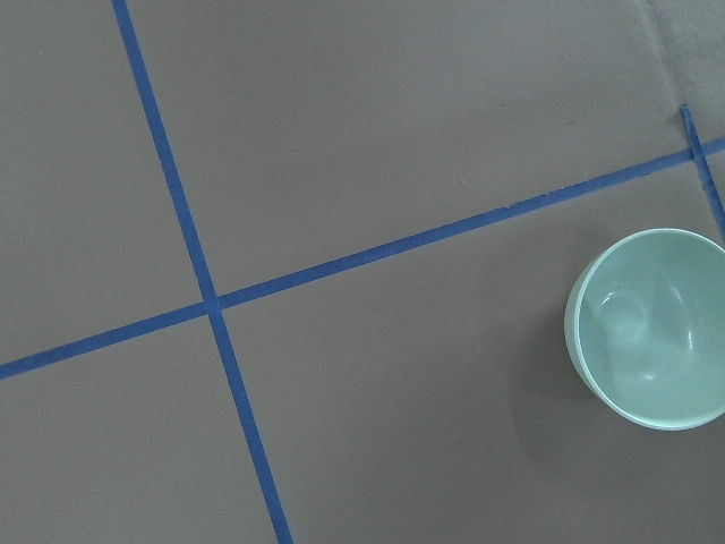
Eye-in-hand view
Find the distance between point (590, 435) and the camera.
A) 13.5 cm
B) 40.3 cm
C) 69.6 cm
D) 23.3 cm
B) 40.3 cm
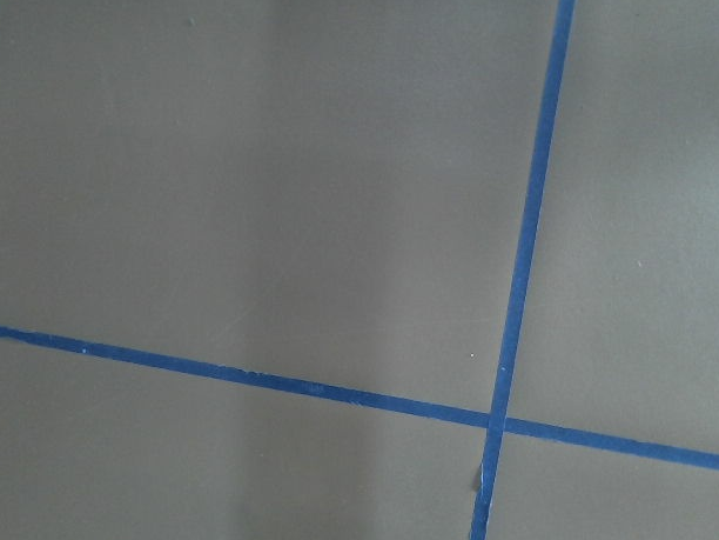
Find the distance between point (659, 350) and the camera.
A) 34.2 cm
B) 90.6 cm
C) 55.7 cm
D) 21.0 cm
A) 34.2 cm
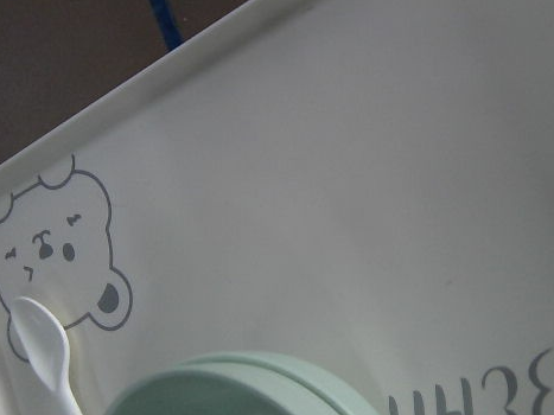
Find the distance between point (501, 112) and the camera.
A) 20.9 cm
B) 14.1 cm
A) 20.9 cm
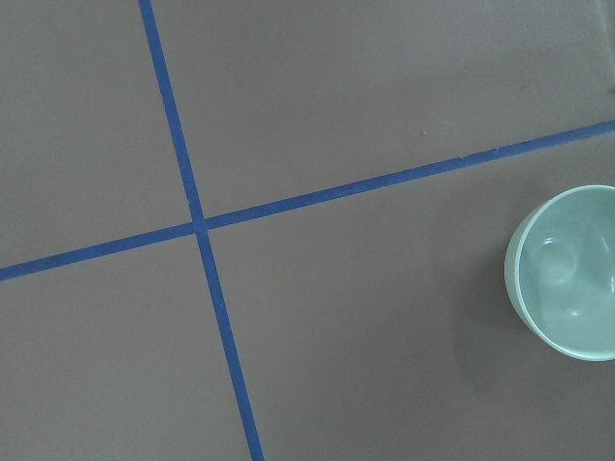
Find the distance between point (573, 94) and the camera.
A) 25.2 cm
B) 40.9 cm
B) 40.9 cm
